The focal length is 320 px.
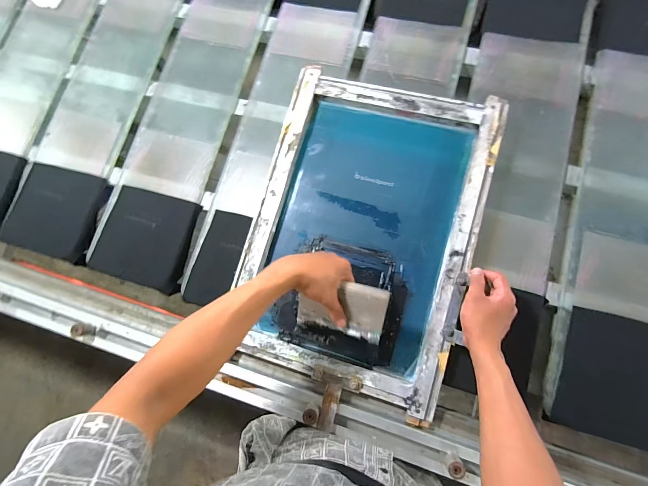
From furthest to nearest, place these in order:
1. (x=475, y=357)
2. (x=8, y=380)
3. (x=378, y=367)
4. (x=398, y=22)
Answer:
(x=8, y=380) → (x=398, y=22) → (x=378, y=367) → (x=475, y=357)

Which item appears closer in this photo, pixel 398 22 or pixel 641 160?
pixel 641 160

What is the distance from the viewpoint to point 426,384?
0.512 metres

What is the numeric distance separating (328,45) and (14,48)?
30.81 inches

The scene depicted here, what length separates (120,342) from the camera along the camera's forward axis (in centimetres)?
62.0

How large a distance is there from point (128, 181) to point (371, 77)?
55.8cm

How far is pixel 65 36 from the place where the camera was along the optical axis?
2.525ft

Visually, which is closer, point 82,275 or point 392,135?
point 392,135

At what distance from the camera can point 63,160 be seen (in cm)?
71.3

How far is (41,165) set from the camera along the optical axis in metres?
0.710

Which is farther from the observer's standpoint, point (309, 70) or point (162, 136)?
point (162, 136)

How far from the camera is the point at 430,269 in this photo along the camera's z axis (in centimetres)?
55.7

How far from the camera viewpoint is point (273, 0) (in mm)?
725

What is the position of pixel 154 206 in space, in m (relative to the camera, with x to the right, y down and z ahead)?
(-0.356, -0.077, 0.666)

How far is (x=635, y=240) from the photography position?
1.747 ft

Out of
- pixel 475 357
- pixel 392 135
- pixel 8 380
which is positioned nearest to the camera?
pixel 475 357

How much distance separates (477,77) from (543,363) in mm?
547

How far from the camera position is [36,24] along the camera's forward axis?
78.6 cm

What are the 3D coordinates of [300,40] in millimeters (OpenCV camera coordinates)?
(-51, -437, 685)

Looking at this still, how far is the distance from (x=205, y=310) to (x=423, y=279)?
1.195ft

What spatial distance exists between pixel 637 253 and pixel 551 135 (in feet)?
0.809

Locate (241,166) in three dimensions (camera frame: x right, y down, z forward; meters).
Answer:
(-0.171, -0.160, 0.660)

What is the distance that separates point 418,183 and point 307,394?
0.420 m
